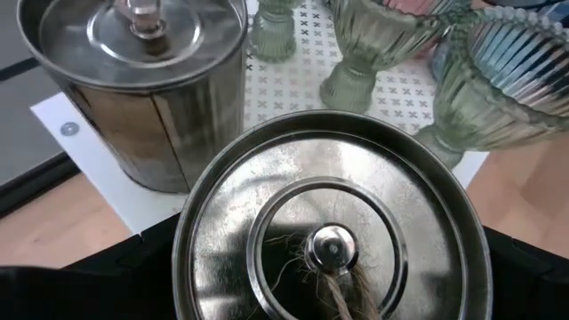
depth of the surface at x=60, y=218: 29.5 centimetres
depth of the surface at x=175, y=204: 16.3 centimetres
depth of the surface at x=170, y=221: 8.3 centimetres
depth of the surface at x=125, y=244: 6.9 centimetres
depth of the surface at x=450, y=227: 8.1 centimetres
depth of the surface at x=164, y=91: 9.5 centimetres
